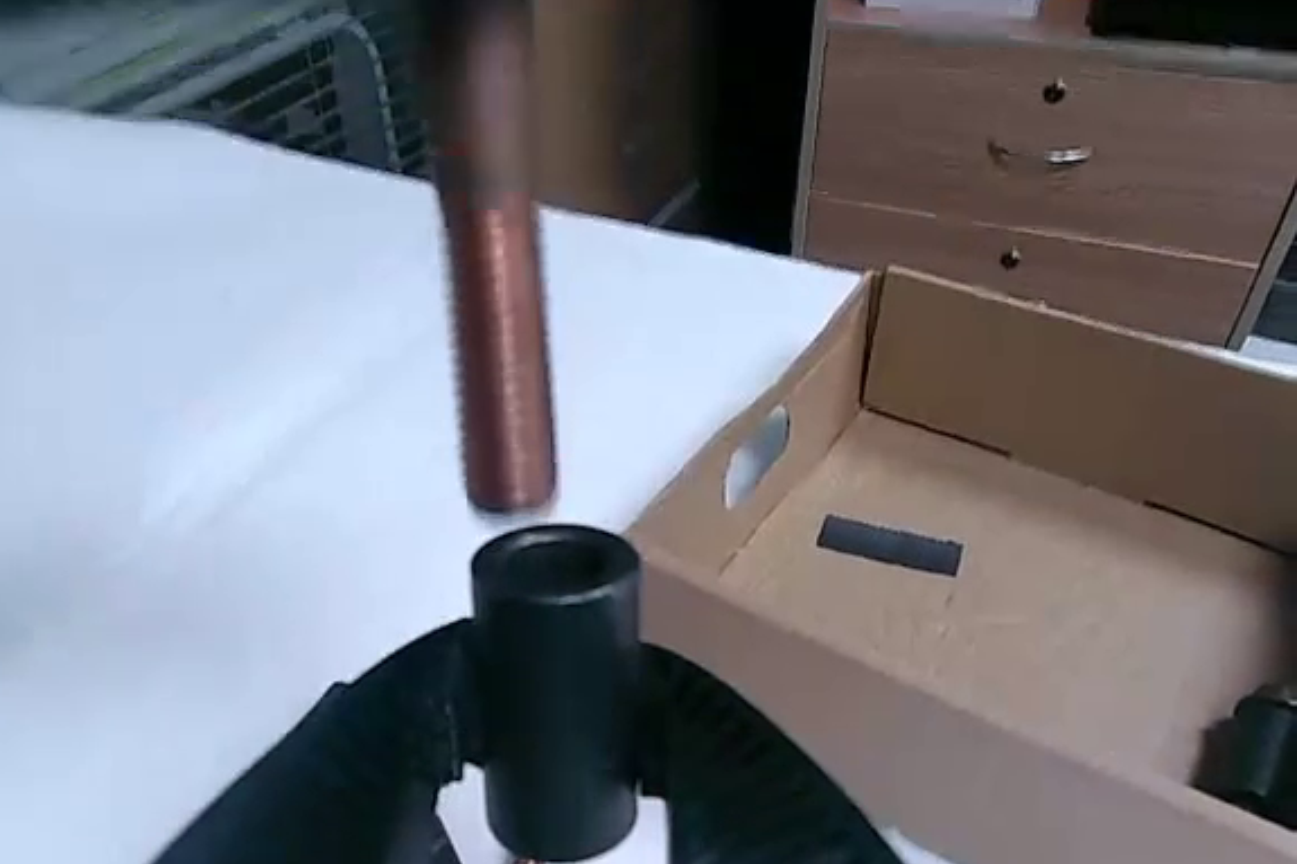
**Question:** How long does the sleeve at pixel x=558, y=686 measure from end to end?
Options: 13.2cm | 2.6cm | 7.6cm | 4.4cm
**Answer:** 4.4cm

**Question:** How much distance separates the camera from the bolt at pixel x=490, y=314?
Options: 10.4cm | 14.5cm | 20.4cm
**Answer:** 10.4cm

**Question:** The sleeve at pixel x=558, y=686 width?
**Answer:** 2.0cm

